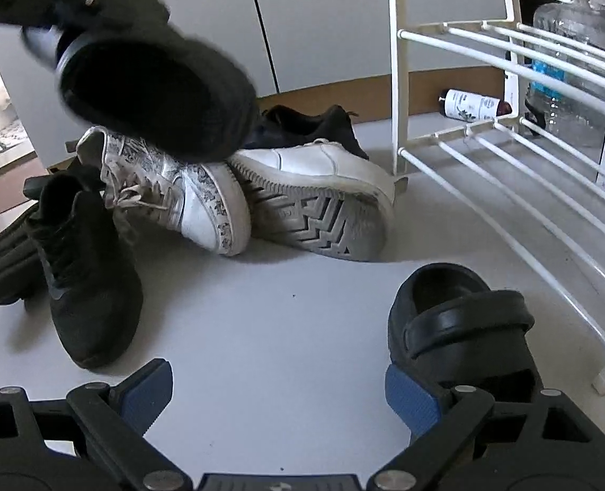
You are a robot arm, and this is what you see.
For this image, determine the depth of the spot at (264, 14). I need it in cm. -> Around 57.6 centimeters
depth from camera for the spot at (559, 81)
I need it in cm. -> Around 24.9 centimeters
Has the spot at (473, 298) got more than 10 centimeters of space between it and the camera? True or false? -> True
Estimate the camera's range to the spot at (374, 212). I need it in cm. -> Around 39.4 centimeters
